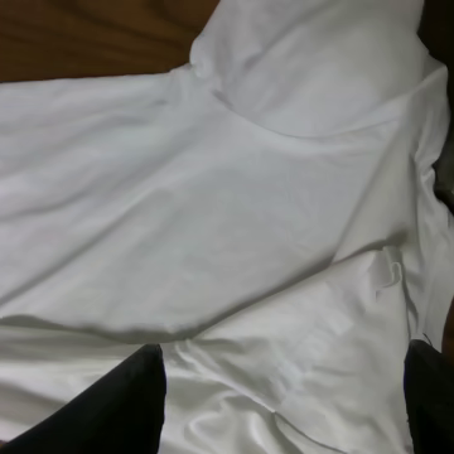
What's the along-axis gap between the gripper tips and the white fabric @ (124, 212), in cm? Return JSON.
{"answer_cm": 23.4}
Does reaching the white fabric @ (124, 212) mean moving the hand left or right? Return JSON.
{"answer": "left"}
